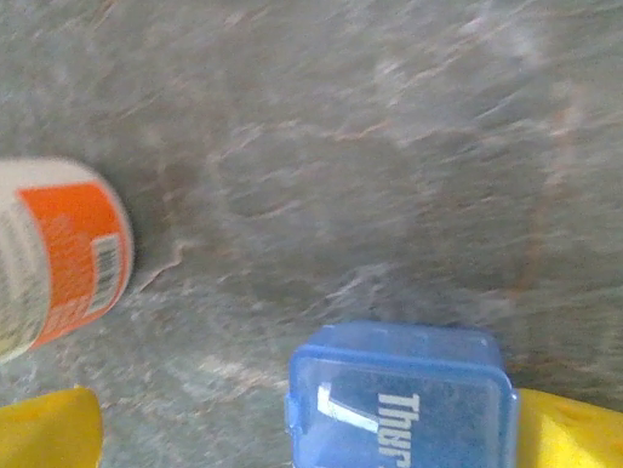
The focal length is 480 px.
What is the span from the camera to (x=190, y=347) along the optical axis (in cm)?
12.2

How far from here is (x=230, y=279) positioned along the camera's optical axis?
11.5cm

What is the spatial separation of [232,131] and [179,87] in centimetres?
1.7

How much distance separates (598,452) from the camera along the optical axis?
68mm

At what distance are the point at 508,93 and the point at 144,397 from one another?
0.382 ft

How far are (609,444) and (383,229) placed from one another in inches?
2.09

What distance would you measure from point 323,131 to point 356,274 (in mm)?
32

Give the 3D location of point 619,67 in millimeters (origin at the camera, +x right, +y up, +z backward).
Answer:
(55, 29, -84)

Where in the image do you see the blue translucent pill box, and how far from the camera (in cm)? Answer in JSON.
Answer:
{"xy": [403, 426], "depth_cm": 8.2}

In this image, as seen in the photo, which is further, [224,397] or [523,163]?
[224,397]

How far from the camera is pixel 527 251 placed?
0.09 m

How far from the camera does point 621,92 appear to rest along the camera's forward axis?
8.5 centimetres

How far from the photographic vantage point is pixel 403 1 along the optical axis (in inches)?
3.65

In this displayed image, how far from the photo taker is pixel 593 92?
0.283ft

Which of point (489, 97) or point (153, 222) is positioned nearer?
point (489, 97)

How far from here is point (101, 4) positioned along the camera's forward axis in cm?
11.2

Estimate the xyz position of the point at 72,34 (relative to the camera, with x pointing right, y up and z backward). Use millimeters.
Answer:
(-60, 50, -116)
